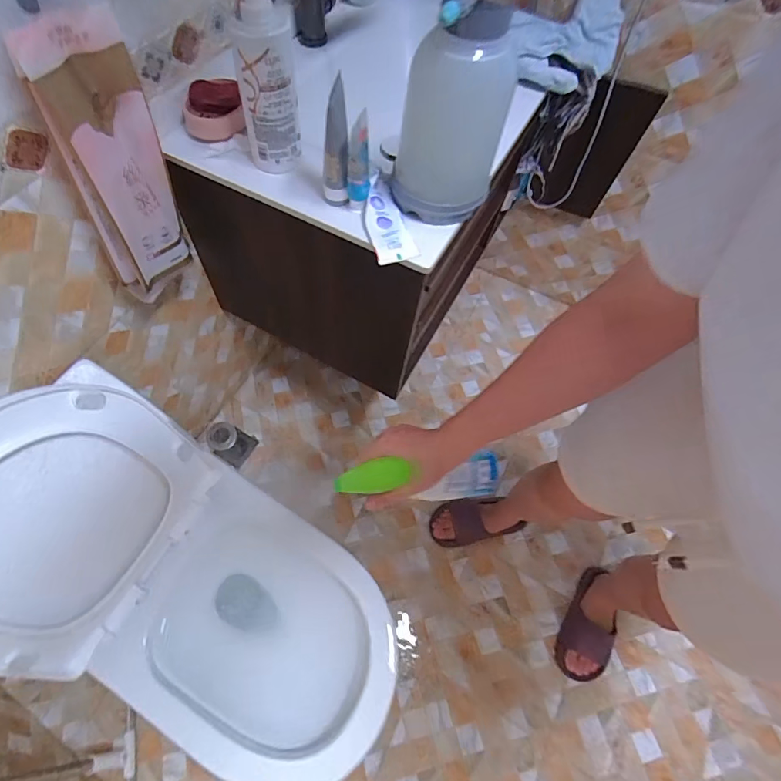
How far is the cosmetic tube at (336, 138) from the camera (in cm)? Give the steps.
Edge pixels: (337, 73), (336, 206)
True size ≈ 16.9 cm
Size in the image = √((337 − 336)² + (206 − 73)²) = 133 px
Focal length ≈ 440 px
Distance from the camera = focal length × true size / size in the image = 440 × 16.9 / 133 = 55.9 cm
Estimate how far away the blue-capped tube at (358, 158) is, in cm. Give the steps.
Edge pixels: (361, 111), (360, 209)
True size ≈ 12.7 cm
Size in the image = √((361 − 360)² + (209 − 111)²) = 98 px
Distance from the camera = focal length × true size / size in the image = 440 × 12.7 / 98 = 57.0 cm
